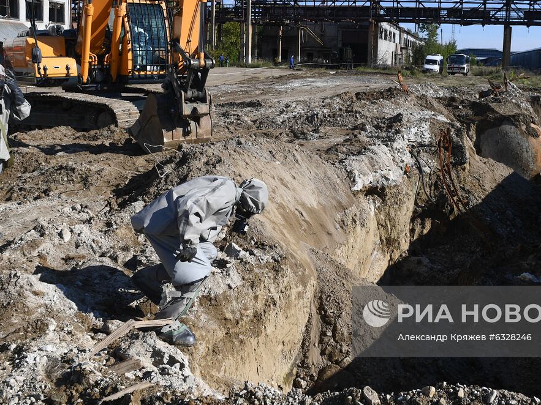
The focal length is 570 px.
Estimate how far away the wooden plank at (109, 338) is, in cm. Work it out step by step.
Endpoints: (87, 355), (135, 321)
True size: about 40.9 cm
Size in pixels = sqrt((135 - 87)^2 + (355 - 321)^2) = 59 px
Distance = focal length * true size / size in pixels = 570 * 40.9 / 59 = 395.1 cm
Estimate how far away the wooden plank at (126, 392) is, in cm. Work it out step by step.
Endpoints: (98, 402), (151, 382)
True size: about 33.6 cm
Size in pixels = sqrt((151 - 98)^2 + (402 - 382)^2) = 57 px
Distance = focal length * true size / size in pixels = 570 * 33.6 / 57 = 336.0 cm
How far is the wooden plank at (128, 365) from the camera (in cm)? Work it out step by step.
Endpoints: (110, 370), (142, 361)
True size: about 21.0 cm
Size in pixels = sqrt((142 - 110)^2 + (370 - 361)^2) = 33 px
Distance = focal length * true size / size in pixels = 570 * 21.0 / 33 = 362.7 cm
